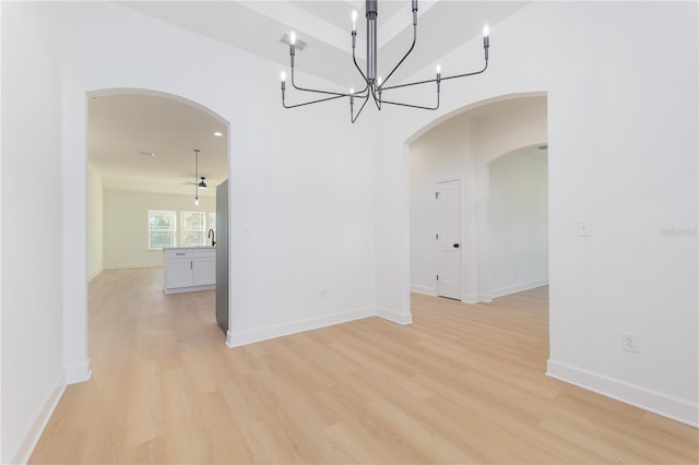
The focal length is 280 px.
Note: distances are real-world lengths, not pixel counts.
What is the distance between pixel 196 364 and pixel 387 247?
253cm

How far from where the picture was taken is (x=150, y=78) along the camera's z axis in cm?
256

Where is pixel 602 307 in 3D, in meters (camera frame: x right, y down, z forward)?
(1.83, 0.54, 2.05)

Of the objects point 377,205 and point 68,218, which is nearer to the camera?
point 68,218

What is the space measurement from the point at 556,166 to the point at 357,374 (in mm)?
2332

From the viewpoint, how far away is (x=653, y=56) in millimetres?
1854

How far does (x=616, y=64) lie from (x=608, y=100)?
0.24m

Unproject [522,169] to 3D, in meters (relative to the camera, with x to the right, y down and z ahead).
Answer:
(3.62, -1.31, 5.93)

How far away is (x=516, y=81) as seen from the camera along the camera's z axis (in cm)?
251

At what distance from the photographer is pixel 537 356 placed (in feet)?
8.63

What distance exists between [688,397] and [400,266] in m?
2.49

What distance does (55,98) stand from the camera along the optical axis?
2.07m

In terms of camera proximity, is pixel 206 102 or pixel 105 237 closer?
pixel 206 102

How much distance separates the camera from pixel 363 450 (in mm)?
1502

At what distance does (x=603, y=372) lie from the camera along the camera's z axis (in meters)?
2.04

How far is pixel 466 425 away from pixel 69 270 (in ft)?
10.1

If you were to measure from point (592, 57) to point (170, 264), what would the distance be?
685 cm

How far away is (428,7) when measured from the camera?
8.23ft

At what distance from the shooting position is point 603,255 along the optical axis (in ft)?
6.73

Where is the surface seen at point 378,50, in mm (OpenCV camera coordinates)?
(318, -1999, 3115)

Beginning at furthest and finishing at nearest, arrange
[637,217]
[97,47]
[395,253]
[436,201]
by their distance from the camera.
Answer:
[436,201] → [395,253] → [97,47] → [637,217]

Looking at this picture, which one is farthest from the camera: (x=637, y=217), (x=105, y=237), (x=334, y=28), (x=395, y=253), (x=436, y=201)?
(x=105, y=237)

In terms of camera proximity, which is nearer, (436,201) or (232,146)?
(232,146)
